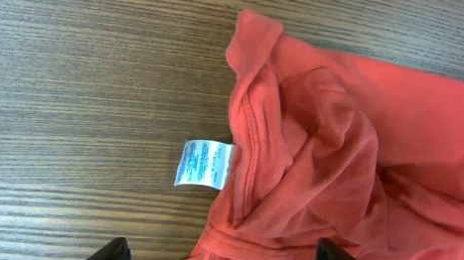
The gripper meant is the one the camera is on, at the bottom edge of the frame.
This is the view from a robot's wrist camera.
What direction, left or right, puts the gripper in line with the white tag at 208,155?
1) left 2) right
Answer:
1
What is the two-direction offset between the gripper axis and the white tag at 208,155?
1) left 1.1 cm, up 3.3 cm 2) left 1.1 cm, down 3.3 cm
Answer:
2
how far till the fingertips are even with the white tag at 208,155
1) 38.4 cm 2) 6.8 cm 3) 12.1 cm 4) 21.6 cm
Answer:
3
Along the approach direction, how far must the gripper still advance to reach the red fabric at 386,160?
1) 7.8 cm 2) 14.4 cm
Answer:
2
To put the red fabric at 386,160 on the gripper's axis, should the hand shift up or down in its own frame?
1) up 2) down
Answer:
2
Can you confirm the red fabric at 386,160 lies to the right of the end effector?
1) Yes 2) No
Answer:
1
